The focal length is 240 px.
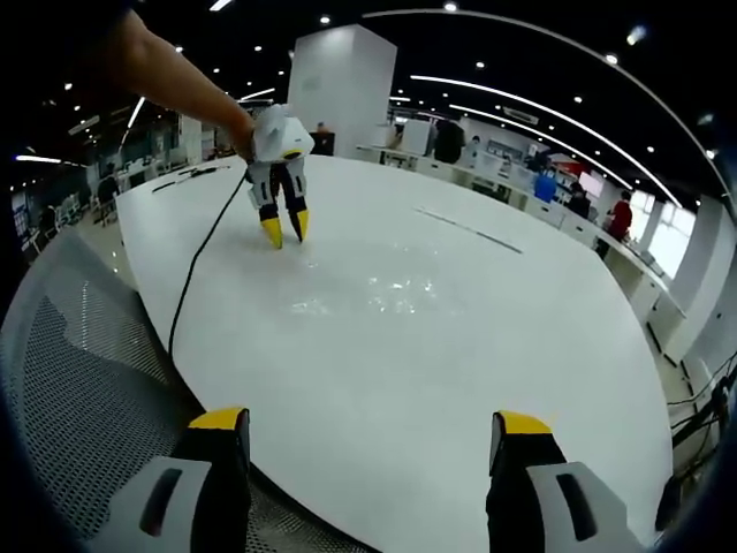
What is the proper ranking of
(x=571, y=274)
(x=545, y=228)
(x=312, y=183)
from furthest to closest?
(x=545, y=228)
(x=312, y=183)
(x=571, y=274)

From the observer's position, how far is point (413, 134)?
78.65 inches

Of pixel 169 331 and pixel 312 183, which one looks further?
pixel 312 183

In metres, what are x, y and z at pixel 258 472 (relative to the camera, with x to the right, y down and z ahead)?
(-0.075, 0.122, 0.121)

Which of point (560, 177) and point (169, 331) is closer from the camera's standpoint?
point (169, 331)

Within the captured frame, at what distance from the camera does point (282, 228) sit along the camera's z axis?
1.348ft

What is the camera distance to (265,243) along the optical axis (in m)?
0.362

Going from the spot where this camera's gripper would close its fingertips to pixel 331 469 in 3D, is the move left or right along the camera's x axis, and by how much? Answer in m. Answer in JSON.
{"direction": "left", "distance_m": 0.037}

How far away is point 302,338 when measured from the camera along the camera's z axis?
226 mm

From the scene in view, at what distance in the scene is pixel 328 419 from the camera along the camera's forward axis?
6.51 inches

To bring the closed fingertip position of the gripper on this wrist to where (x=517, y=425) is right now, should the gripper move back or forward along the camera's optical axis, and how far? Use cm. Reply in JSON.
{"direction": "back", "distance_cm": 4.9}

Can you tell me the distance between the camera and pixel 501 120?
379.1 centimetres

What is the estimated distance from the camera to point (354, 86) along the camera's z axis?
200.6cm

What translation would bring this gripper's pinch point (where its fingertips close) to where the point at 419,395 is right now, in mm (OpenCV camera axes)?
(32, 30, 64)

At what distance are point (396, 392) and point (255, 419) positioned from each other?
118mm

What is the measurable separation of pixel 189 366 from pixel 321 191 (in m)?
0.578

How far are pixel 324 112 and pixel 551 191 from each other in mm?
2436

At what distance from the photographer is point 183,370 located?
0.169m

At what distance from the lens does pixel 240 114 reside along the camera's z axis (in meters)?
0.242

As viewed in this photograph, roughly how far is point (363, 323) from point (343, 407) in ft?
0.321

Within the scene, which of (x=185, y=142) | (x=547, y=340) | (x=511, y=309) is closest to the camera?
(x=547, y=340)

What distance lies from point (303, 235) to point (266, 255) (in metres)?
0.066

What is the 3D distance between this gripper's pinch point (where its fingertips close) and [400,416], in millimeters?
64

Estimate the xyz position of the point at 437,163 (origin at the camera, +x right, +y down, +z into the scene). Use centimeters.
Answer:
(65.1, -125.2, 200.3)

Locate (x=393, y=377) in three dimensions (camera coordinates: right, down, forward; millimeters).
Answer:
(22, 72, 205)

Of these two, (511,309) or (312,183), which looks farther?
(312,183)

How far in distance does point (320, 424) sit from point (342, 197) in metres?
0.561
